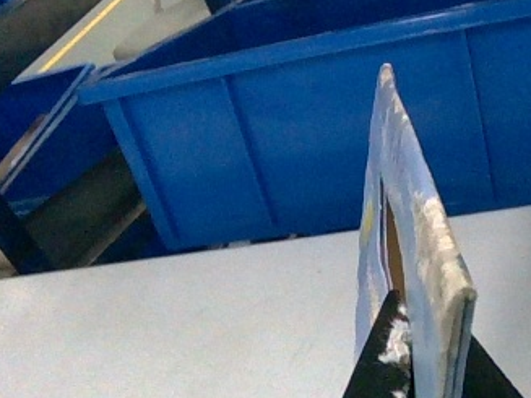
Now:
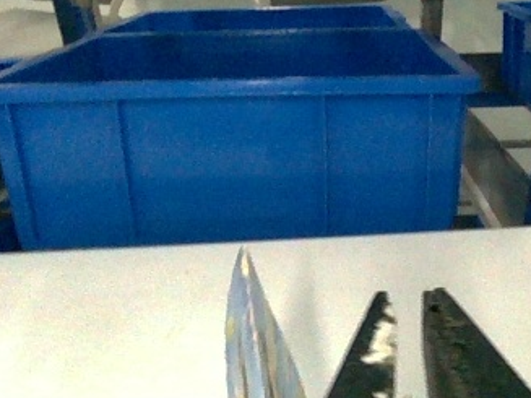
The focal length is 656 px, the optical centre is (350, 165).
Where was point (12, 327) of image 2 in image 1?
[136, 347]
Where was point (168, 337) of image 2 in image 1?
[297, 354]
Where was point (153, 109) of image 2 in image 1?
[265, 79]
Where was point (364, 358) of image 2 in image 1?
on the gripper
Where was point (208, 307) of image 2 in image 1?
[344, 313]
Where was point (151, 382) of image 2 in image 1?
out of view
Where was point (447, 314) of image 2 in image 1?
on the gripper
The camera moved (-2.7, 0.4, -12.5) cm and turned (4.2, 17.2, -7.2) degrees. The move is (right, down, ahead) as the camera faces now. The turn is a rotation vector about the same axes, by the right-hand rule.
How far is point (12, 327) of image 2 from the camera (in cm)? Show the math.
Same point in image 1: (136, 347)
Lens distortion: small
With the camera's turn undone = (136, 347) rotated by (-4.2, -17.2, 7.2) degrees = (-154, 389)
Shift in x = -154 - 12 = -166 px
Pixels from centre = -154 - 350 = -504 px
Depth = (focal length * move right - pixels from centre * move ahead) / shift = (656 * (-2.7) - (-504) * (-12.5)) / (-166) = (-1771.2 - 6300) / (-166) = -8071.2 / (-166) = 48.6 cm
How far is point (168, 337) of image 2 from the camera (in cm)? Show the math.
Same point in image 1: (297, 354)
Lens distortion: small
With the camera's turn undone = (297, 354) rotated by (-4.2, -17.2, 7.2) degrees = (54, 403)
Shift in x = 54 - 168 = -114 px
Pixels from centre = 54 - 350 = -296 px
Depth = (focal length * move right - pixels from centre * move ahead) / shift = (656 * (-2.7) - (-296) * (-12.5)) / (-114) = (-1771.2 - 3700) / (-114) = -5471.2 / (-114) = 48.0 cm
